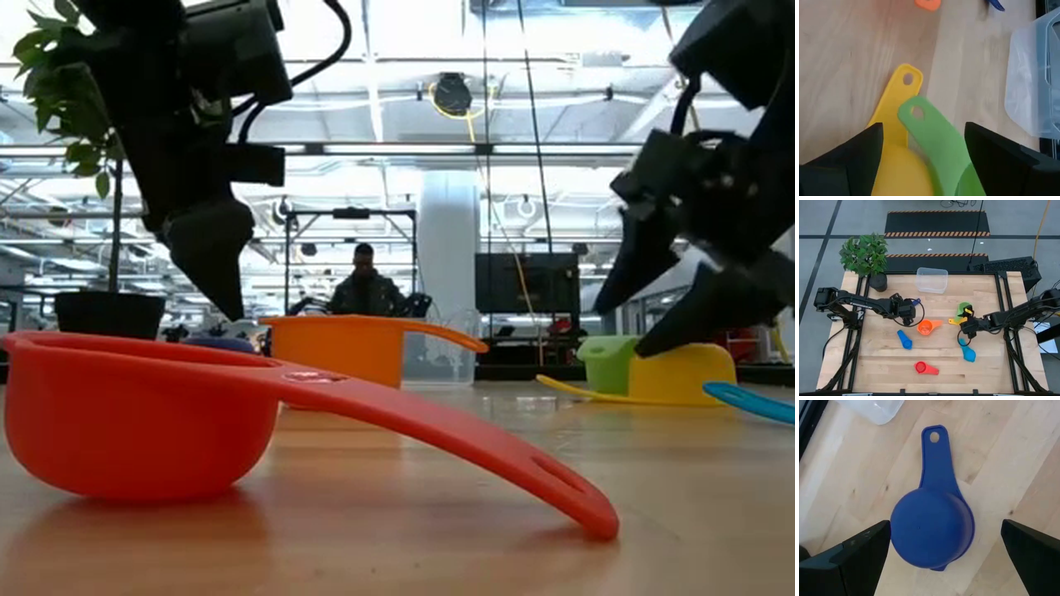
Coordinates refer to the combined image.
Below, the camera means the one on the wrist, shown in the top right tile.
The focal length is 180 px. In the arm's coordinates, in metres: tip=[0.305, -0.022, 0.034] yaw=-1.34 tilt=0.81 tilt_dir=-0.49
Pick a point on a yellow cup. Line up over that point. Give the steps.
Yellow cup: at (894, 109)
Where the gripper would land: (892, 131)
Gap right in the image: about 0.002 m
Gap up in the image: about 0.018 m
Image right, in the arm's axes = (cos(yaw), sin(yaw)) = (cos(-1.34), sin(-1.34)) = (0.229, -0.973)
Image up, in the arm's axes = (-sin(yaw), cos(yaw)) = (0.973, 0.229)
Move = gap right * image right + gap up * image up = 0.002 * (0.229, -0.973) + 0.018 * (0.973, 0.229) = (0.018, 0.002) m
Goal = tip + move = (0.305, -0.022) + (0.018, 0.002) = (0.323, -0.020) m
Distance to move = sqrt(0.018^2 + 0.002^2) = 0.018 m
Lined up already (within 0.02 m)? 0.018 < 0.02, so yes
